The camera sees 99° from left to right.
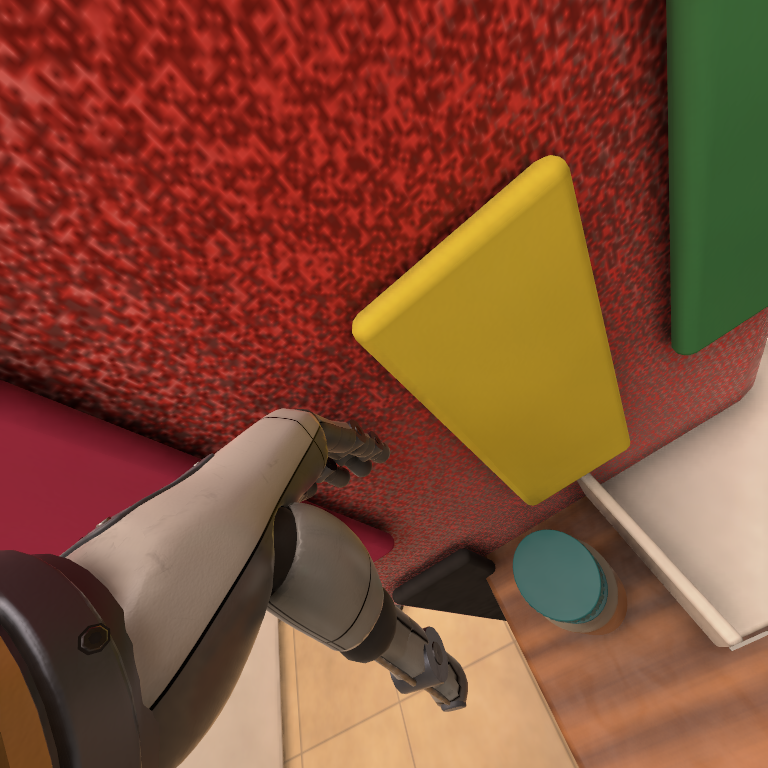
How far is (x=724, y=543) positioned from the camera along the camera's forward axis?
1.179 feet

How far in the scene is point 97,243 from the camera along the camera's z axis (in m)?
0.13

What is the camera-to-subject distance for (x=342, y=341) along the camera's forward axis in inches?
7.66

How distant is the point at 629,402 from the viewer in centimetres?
33.7

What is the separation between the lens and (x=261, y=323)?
174 millimetres

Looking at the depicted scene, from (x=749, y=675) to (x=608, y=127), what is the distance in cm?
49.5

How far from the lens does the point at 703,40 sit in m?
0.13

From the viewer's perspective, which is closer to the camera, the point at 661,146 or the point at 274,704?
the point at 661,146

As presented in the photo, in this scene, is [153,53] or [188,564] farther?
[153,53]

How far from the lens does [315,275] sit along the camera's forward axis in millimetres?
166

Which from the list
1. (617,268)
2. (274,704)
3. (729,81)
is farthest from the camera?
(274,704)

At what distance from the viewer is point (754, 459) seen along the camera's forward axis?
38.0 cm

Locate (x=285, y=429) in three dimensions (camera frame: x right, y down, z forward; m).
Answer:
(-0.036, 0.016, 0.117)

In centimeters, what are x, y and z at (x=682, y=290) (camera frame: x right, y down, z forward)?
(20.6, -6.5, 22.5)

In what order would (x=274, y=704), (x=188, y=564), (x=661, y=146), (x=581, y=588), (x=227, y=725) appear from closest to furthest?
1. (x=188, y=564)
2. (x=661, y=146)
3. (x=581, y=588)
4. (x=227, y=725)
5. (x=274, y=704)

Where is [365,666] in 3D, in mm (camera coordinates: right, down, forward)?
(-68, 1041, 1200)

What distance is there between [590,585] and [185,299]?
14.96 inches

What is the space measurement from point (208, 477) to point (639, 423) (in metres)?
0.45

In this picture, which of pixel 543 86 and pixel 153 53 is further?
pixel 543 86

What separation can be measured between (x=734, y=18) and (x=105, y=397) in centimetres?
32.6

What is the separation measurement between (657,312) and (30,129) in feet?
1.22

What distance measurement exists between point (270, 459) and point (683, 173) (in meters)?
0.24

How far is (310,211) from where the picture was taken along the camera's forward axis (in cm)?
14.8
